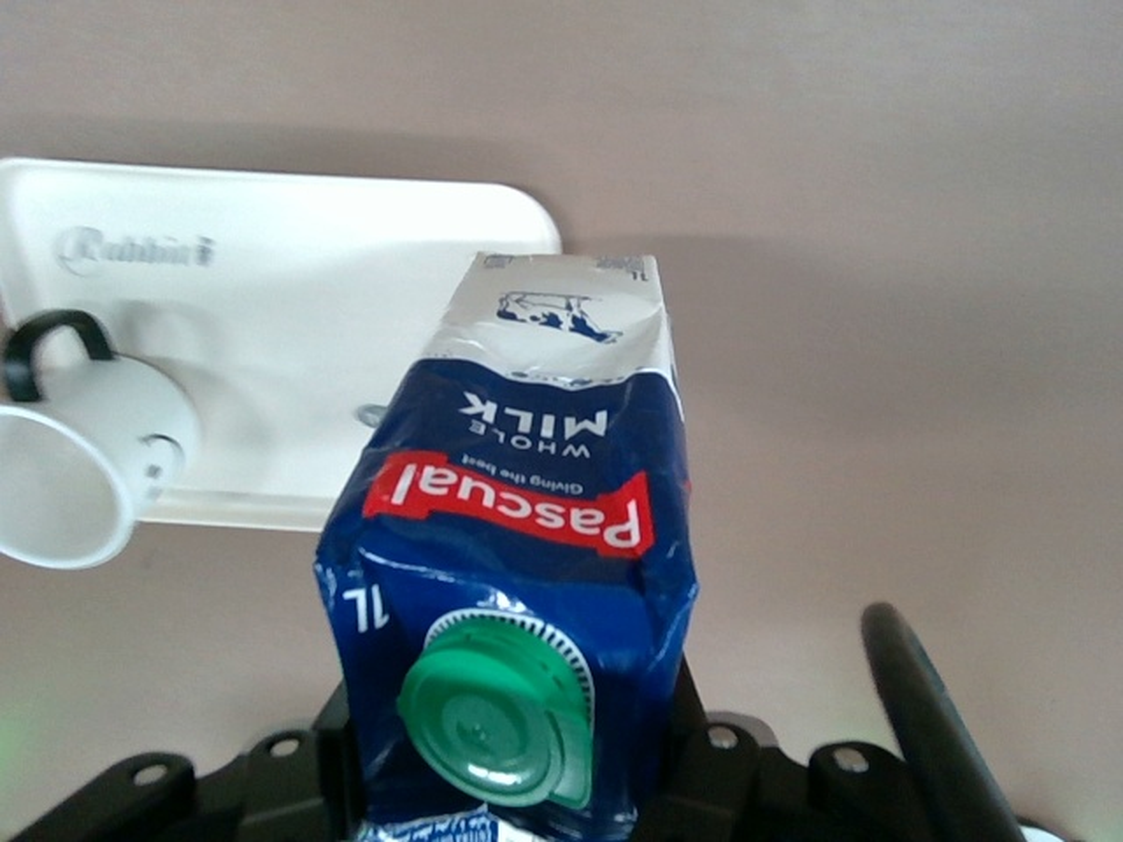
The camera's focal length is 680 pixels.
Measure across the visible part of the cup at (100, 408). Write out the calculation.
Actual span: about 13.2 cm
Opposite edges: (100, 325), (100, 563)
Apparent span = 563 - 325 = 238 px
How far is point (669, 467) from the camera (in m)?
0.122
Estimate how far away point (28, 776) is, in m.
0.588
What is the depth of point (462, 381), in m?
0.147
